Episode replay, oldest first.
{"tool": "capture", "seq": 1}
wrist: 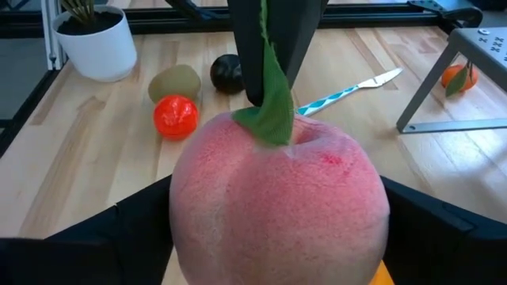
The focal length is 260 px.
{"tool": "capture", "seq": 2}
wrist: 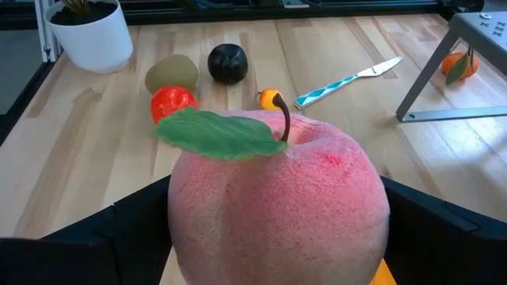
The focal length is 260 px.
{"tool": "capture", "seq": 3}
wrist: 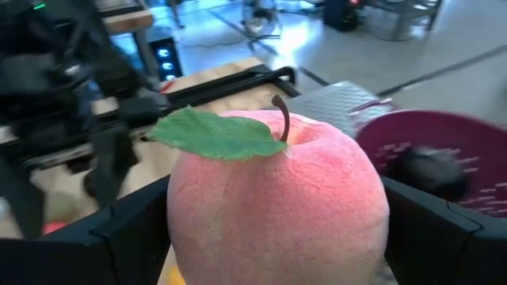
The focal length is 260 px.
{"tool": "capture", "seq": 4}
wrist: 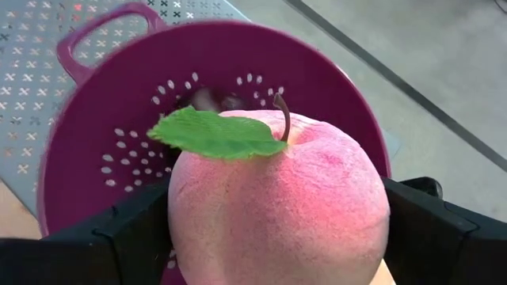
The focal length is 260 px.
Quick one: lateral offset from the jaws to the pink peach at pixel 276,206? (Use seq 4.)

Roughly 0.4 centimetres left.

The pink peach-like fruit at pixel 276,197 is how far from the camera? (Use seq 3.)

Maybe 6.8 centimetres.

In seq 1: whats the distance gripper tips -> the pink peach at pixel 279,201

4.3 centimetres in a straight line.

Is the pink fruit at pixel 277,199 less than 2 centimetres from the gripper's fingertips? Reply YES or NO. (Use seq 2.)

NO.

